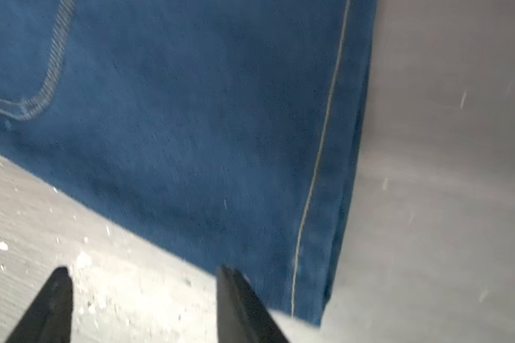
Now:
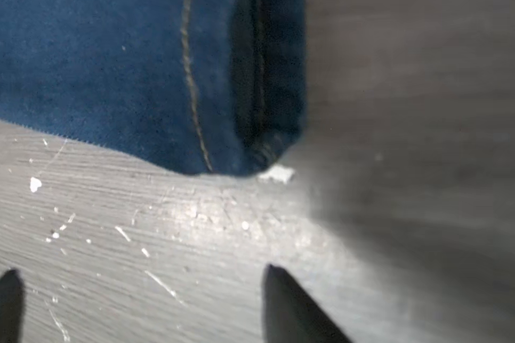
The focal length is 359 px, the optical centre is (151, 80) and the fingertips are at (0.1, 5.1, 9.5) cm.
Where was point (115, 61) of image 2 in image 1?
[216, 209]
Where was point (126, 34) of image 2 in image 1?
[228, 194]
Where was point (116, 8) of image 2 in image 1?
[223, 173]
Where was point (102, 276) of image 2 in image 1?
out of view
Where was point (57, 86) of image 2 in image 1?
[157, 205]
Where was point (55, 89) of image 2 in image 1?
[155, 207]
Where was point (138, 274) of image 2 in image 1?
out of view
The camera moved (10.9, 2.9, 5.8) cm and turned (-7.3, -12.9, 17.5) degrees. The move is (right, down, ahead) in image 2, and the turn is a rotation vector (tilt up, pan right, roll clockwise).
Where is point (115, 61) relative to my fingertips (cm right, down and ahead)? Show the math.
Match in image 1: (216, 209)
Lens distortion: small
With the camera's turn undone = (216, 209) rotated by (7.3, 12.9, -17.5) degrees = (331, 129)
Shift in x = 331 − 115 = 216 px
Pixels from centre = 331 − 151 = 180 px
Depth = (focal length × move right − pixels from centre × move ahead) / shift = (359 × 10.9 − 180 × 5.8) / 216 = (3913.1 − 1044) / 216 = 2869.1 / 216 = 13.3 cm
Right of the camera = (x − centre x) × depth / focal length = (115 − 151) × 13.3 / 359 = -1.3 cm
Down from the camera = (y − centre y) × depth / focal length = (61 − 80) × 13.3 / 359 = -0.7 cm
Offset = (right, down, depth) − fingertips = (-1.3, -0.7, 13.3) − (0.1, 5.1, 9.5) = (-1.4, -5.8, 3.8) cm
Would the fingertips close on that exact spot? no
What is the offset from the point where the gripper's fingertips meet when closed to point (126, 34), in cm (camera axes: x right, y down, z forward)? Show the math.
Match in image 1: (228, 194)
Lens distortion: small
With the camera's turn undone = (228, 194) rotated by (7.3, 12.9, -17.5) degrees = (340, 111)
Shift in x = 340 − 126 = 214 px
Pixels from centre = 340 − 151 = 189 px
Depth = (focal length × move right − pixels from centre × move ahead) / shift = (359 × 10.9 − 189 × 5.8) / 214 = (3913.1 − 1096.2) / 214 = 2816.9 / 214 = 13.2 cm
Right of the camera ≈ -0.9 cm
Down from the camera ≈ -1.5 cm
Offset = (right, down, depth) − fingertips = (-0.9, -1.5, 13.2) − (0.1, 5.1, 9.5) = (-1.0, -6.6, 3.7) cm
Would the fingertips close on that exact spot? no
